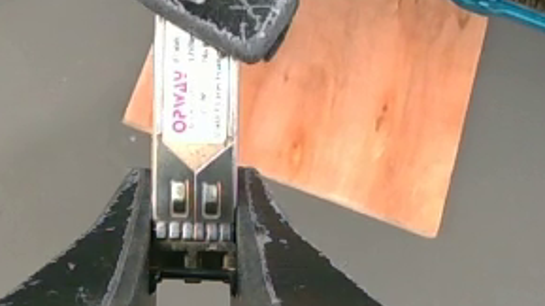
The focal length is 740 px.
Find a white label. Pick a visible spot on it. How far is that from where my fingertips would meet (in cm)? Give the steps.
Where the fingertips would meet: pixel (198, 184), depth ≈ 14.9 cm
White label: pixel (193, 76), depth ≈ 12.2 cm
Ahead = object depth - fingertip depth = 12.2 - 14.9 = -2.7 cm
Right of the fingertips ≈ 0.0 cm
Down from the fingertips ≈ -2.1 cm
Total distance = sqrt(ahead^2 + right^2 + down^2) = sqrt((-2.7)^2 + 0.0^2 + (-2.1)^2) = 3.4 cm
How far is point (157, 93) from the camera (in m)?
0.12
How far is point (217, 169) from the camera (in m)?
0.12
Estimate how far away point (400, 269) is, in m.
0.49
